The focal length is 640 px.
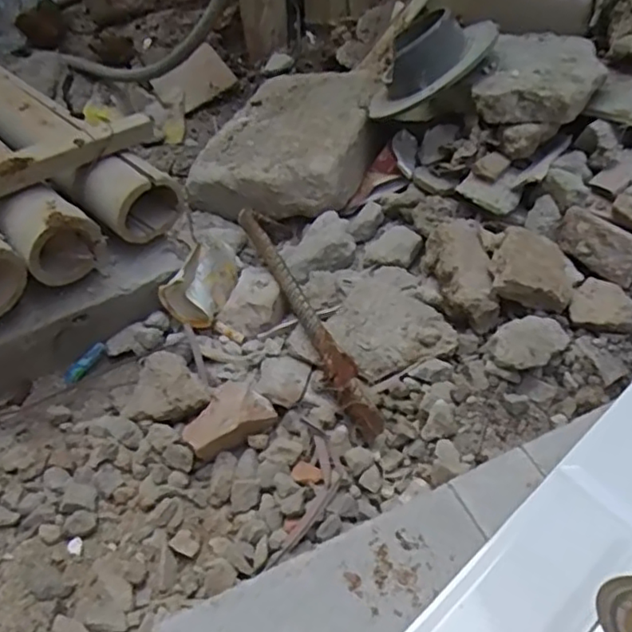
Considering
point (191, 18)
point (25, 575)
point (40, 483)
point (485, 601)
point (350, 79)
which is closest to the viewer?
point (485, 601)

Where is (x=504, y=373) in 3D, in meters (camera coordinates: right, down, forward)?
(0.172, 0.052, 0.580)

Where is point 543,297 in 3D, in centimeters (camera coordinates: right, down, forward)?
(21.6, -1.8, 60.4)

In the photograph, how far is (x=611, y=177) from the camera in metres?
0.669

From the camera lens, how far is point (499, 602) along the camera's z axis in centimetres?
40.5

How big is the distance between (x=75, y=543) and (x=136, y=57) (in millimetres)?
777

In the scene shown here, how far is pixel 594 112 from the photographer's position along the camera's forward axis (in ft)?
2.292

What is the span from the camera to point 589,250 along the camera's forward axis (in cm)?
62.9

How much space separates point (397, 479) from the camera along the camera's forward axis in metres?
0.540

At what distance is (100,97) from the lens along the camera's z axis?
95.8cm

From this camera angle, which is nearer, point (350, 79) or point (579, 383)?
point (579, 383)

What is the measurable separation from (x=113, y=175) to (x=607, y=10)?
2.055ft

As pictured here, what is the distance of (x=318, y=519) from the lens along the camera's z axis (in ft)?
1.696

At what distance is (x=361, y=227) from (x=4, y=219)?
368 mm

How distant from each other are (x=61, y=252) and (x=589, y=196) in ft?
1.746

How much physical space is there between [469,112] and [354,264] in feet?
0.699

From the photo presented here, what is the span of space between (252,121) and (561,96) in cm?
37.0

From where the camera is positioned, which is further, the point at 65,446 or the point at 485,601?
the point at 65,446

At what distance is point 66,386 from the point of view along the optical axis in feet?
2.117

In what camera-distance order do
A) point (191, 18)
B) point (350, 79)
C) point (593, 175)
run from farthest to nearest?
point (191, 18), point (350, 79), point (593, 175)

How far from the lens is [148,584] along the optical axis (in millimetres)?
500

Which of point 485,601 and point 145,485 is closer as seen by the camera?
point 485,601

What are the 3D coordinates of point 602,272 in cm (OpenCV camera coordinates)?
(28.2, -4.3, 62.8)
